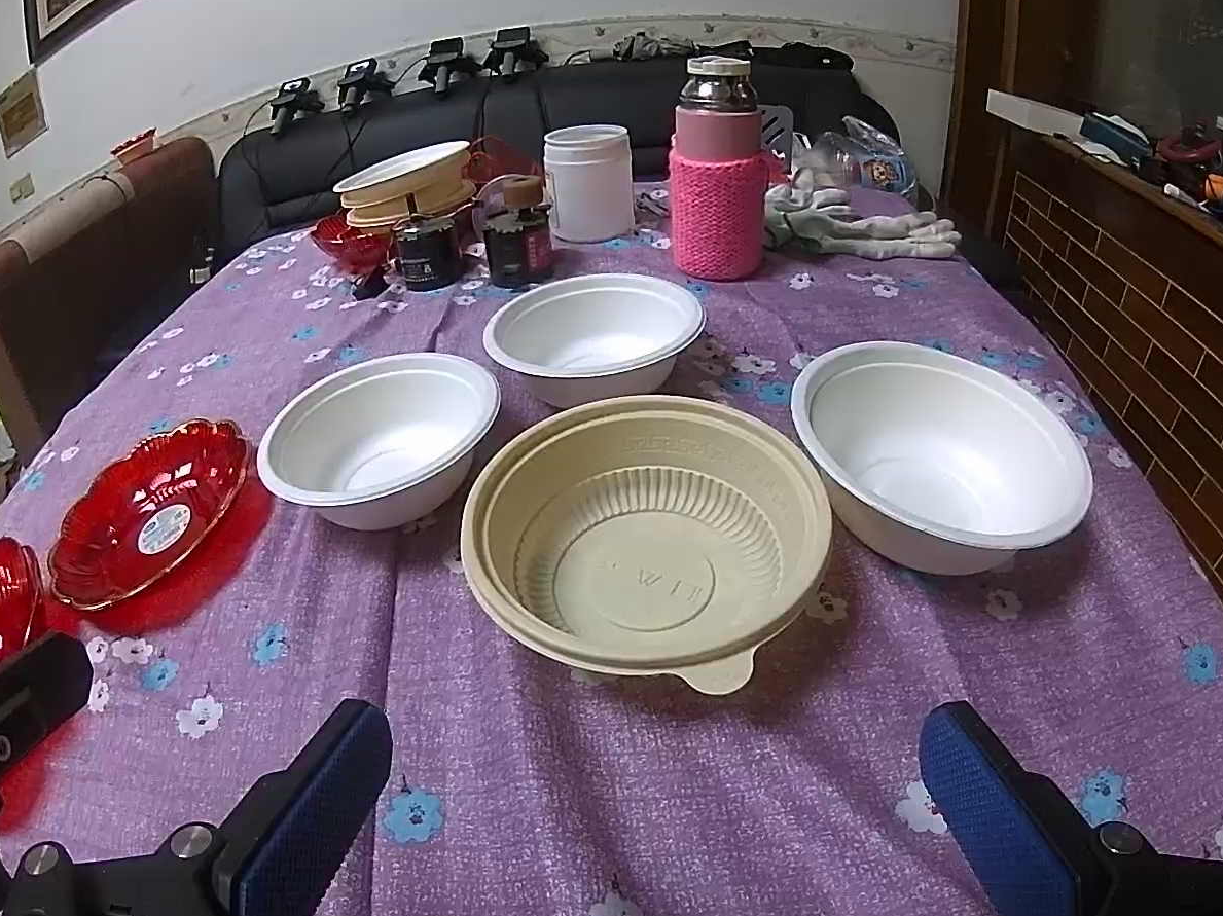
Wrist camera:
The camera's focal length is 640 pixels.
Q: If you push the white foam bowl near (x=947, y=469) toward the centre of the photo, on which side of it are you, right or left?
Options: left | right
A: right
Q: Does dragging the red plate near (x=148, y=511) rightward take it away from the middle of the image?
Options: yes | no
A: no
